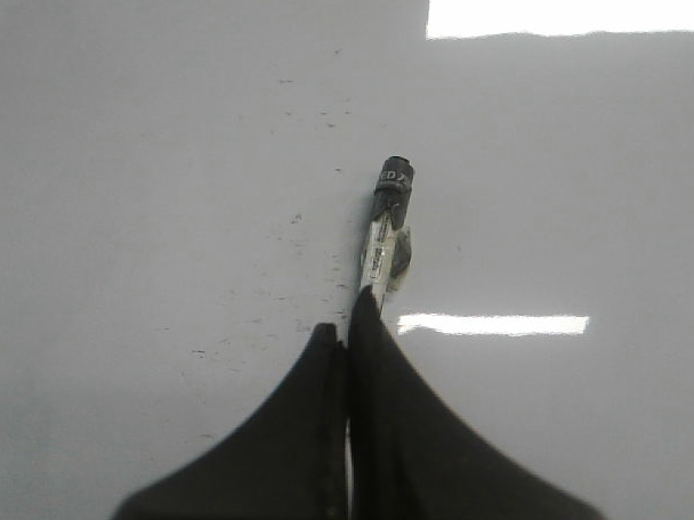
Along the camera's viewing axis, the marker near column 386, row 232 is eleven inches out.
The range from the camera to the board near column 158, row 157 is fourteen inches.
From the viewpoint of this photo, the surface at column 160, row 311 is thirteen inches away.
The distance between the lens and the surface at column 604, row 271 is thirteen inches.
The surface at column 276, row 310 has a depth from the camera of thirteen inches.
Measured point to point, the marker near column 386, row 232 and the board near column 158, row 157 are seven inches apart.
The camera sees the surface at column 32, row 244 at a depth of fourteen inches.
